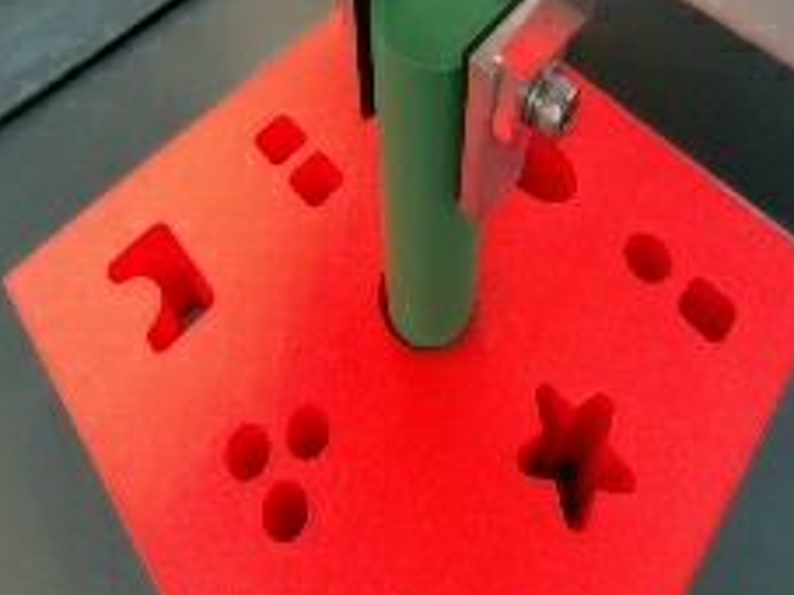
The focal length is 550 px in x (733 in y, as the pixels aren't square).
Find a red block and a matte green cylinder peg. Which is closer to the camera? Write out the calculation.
Red block: pixel (302, 488), depth ~ 17.3 cm
Matte green cylinder peg: pixel (428, 8), depth ~ 12.6 cm
Comparison: 12.6 < 17.3
Closer to the camera: matte green cylinder peg
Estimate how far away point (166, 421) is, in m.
0.18
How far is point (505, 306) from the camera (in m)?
0.20
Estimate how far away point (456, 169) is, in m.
0.14
